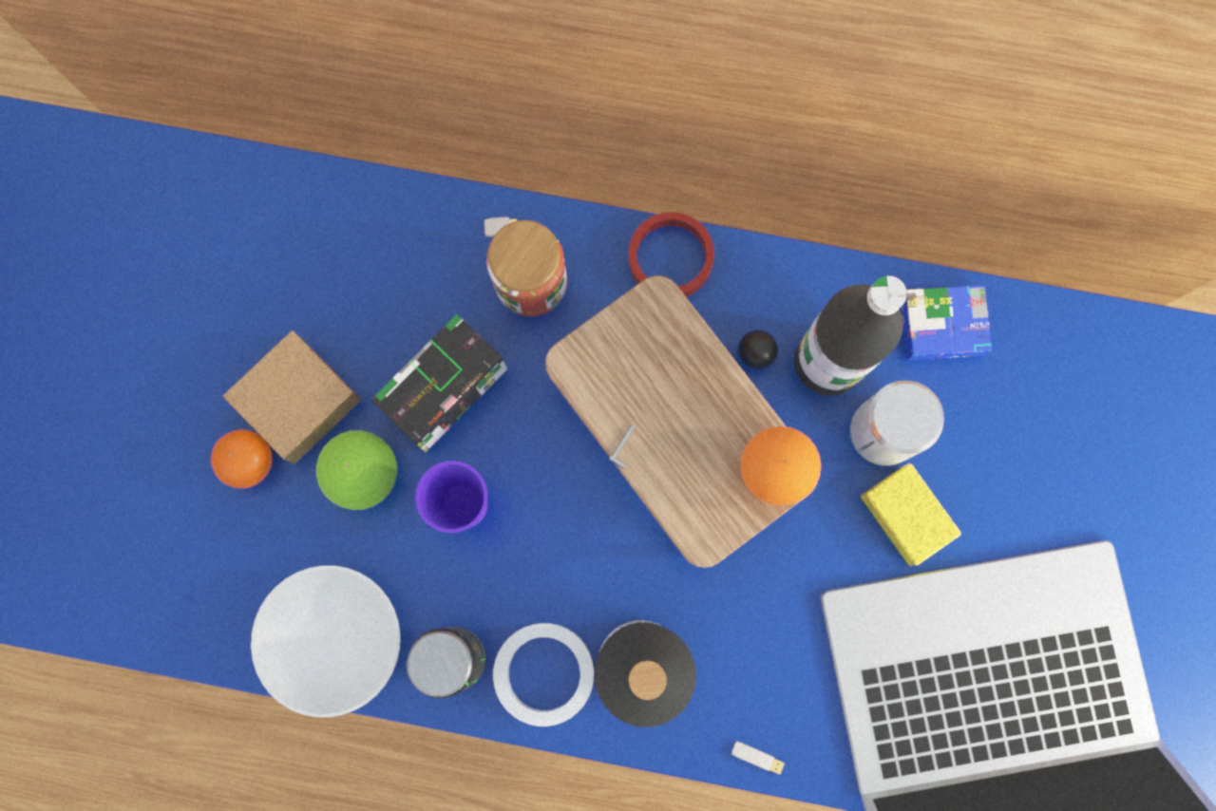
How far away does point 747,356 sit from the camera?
131.9 centimetres

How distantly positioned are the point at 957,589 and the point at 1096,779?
0.23 meters

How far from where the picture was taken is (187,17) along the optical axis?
59.03 inches

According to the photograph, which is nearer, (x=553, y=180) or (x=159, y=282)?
(x=159, y=282)

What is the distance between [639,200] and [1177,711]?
39.34 inches

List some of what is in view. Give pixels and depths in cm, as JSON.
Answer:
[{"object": "jar", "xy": [527, 268], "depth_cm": 125.5}]

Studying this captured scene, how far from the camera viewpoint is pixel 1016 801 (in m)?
1.23

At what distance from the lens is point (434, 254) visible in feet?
4.51

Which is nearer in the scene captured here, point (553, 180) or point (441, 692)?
point (441, 692)

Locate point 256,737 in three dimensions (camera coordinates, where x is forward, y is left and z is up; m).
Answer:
(2.157, 0.608, -0.576)

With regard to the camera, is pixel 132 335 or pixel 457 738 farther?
pixel 457 738

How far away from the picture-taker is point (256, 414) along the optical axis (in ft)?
4.26

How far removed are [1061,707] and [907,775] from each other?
0.572 feet

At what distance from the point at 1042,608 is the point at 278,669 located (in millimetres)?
795

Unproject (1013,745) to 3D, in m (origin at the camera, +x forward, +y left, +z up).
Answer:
(1.275, -0.415, -0.349)

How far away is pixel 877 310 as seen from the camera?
3.487 feet

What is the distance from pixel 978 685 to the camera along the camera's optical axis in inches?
50.63

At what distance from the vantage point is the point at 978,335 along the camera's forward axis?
132.7 cm
